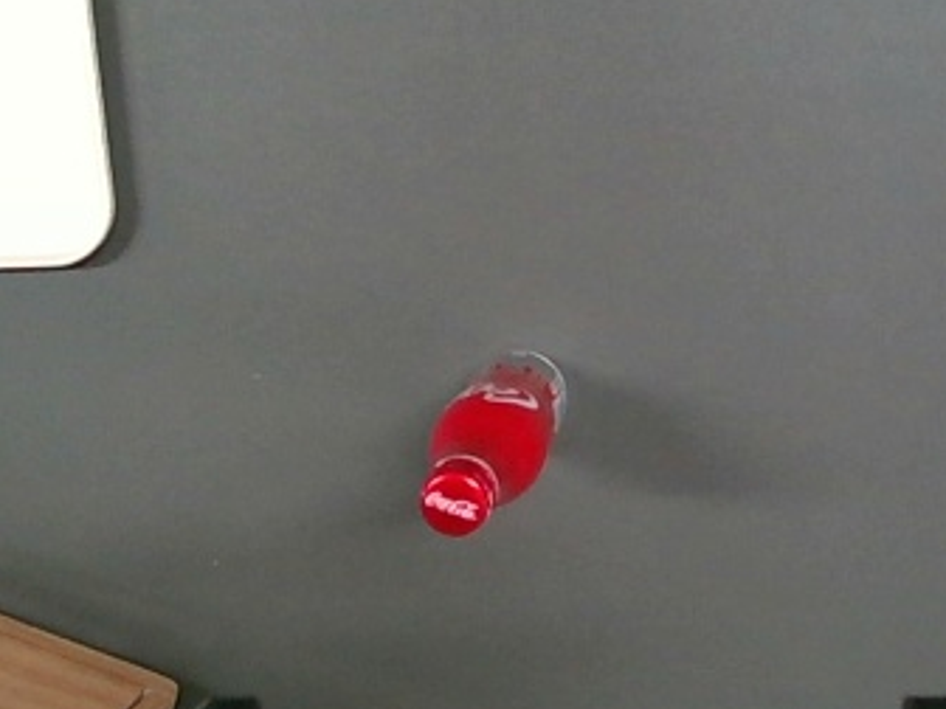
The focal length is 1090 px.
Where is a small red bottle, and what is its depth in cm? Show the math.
Position in the image: (496, 429)
Opposite edges: (440, 418), (540, 469)
Size in the image = sqrt((540 - 440)**2 + (469 - 418)**2) = 112 px
Physical size ~ 5.0 cm
Depth = focal length * physical size / size in the image = 1090 * 5.0 / 112 = 48.7 cm
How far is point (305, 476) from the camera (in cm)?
62.2
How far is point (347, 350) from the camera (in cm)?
60.9
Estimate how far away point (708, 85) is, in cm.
58.2
